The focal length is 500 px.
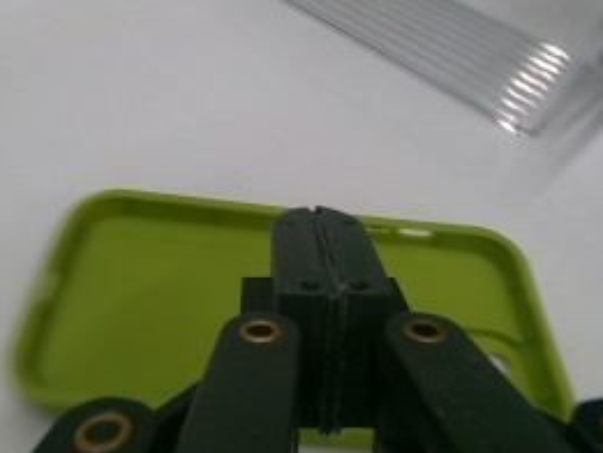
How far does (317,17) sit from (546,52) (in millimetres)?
133

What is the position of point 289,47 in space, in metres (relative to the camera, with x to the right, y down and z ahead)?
(-0.007, -0.096, 0.268)

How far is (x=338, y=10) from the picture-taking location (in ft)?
0.981

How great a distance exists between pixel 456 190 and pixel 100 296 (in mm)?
143

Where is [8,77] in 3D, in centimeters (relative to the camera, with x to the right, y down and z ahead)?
(-13.6, -6.9, 21.9)

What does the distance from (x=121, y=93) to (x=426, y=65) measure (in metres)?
0.158

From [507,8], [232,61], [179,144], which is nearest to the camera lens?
[179,144]

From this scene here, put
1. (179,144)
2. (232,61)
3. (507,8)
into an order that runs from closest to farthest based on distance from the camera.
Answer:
1. (179,144)
2. (232,61)
3. (507,8)

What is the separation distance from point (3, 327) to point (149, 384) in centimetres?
4.8

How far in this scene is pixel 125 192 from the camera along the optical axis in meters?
0.173

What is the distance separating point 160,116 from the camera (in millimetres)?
215

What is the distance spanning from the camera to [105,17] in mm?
264

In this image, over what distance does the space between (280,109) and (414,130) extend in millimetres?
62

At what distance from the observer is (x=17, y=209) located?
17.0cm

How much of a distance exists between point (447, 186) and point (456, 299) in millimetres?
56

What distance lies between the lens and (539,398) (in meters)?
0.153

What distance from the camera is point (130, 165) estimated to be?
0.193 m

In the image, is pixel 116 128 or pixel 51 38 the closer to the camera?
pixel 116 128

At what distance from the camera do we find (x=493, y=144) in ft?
0.767

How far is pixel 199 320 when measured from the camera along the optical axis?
152 mm

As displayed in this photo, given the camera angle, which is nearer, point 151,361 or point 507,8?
point 151,361

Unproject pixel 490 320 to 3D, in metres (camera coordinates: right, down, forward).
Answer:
(0.062, 0.031, 0.169)

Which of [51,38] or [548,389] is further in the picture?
[51,38]
